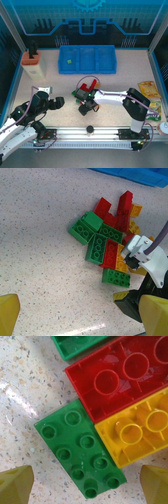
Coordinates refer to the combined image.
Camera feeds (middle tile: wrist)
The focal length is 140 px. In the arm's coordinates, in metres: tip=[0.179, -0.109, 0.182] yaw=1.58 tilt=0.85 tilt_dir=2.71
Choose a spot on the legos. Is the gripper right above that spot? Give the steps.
Legos: pixel (105, 243)
Going straight down, the gripper lands at: (38, 294)
Gap right in the image ≈ 0.132 m
Gap up in the image ≈ 0.106 m
Image right, in the arm's axes = (cos(yaw), sin(yaw)) = (cos(1.58), sin(1.58)) = (-0.009, 1.000)
Image up, in the arm's axes = (-sin(yaw), cos(yaw)) = (-1.000, -0.009)
Move = gap right × image right + gap up × image up = 0.132 × (-0.009, 1.000) + 0.106 × (-1.000, -0.009) = (-0.107, 0.131) m
Target = tip + move = (0.179, -0.109) + (-0.107, 0.131) = (0.072, 0.022) m
Distance to move = √((-0.107)² + 0.131²) = 0.169 m
Lined up (within 0.02 m)? 0.169 ≥ 0.02, so no
